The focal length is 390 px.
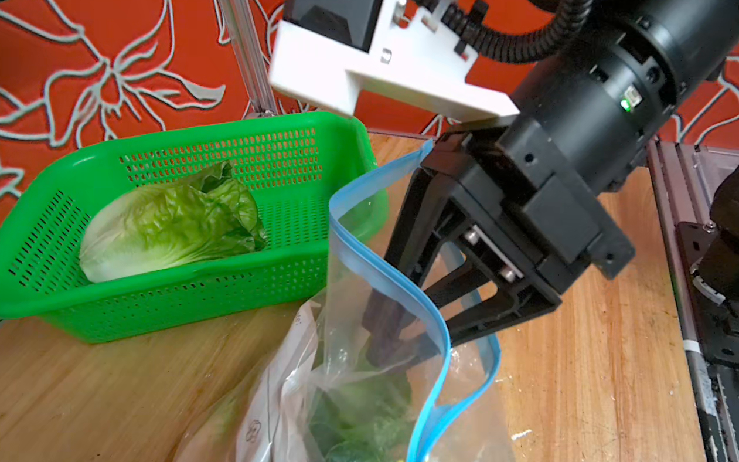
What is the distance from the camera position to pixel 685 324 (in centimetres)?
36.8

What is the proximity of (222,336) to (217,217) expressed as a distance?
0.12m

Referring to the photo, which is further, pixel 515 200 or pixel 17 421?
pixel 17 421

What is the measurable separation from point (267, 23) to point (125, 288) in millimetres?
578

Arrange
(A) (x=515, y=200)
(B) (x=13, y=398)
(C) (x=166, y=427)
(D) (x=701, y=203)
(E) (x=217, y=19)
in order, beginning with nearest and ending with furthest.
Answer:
(A) (x=515, y=200), (C) (x=166, y=427), (B) (x=13, y=398), (D) (x=701, y=203), (E) (x=217, y=19)

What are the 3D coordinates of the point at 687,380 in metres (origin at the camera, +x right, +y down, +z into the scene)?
(0.296, 0.130, 0.323)

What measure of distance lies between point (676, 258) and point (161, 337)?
1.934 feet

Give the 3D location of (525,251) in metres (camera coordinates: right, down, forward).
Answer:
(0.061, 0.007, 0.146)

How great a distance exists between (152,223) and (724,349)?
0.58 meters

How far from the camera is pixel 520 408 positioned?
32.8 centimetres

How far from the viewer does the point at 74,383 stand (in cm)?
41.0

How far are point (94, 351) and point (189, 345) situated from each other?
0.317ft

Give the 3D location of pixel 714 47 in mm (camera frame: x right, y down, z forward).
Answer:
(131, -65, 139)

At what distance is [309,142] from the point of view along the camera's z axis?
571mm

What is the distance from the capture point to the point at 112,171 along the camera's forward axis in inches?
21.70

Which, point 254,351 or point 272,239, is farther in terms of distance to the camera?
point 272,239

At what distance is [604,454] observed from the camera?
290mm

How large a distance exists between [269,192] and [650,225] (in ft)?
1.71

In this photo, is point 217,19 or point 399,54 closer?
point 399,54

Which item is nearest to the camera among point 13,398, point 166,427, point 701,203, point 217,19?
point 166,427

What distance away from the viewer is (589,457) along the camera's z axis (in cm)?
29.1

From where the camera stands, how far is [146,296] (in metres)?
0.38

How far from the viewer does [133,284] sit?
35.8 centimetres
